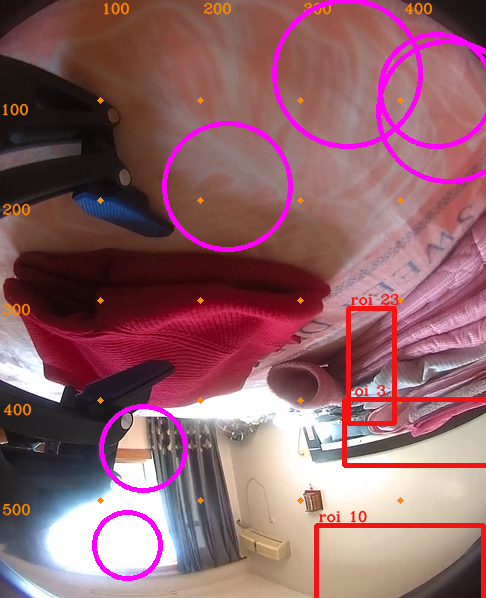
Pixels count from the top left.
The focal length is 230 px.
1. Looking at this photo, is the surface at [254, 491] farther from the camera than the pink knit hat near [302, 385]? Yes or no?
yes
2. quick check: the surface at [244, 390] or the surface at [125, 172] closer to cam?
the surface at [125, 172]
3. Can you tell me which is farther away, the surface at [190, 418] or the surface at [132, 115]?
the surface at [190, 418]
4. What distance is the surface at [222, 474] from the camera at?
93.1in
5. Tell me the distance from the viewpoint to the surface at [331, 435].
57.1in
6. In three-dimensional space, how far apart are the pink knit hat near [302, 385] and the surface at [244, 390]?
10.2in
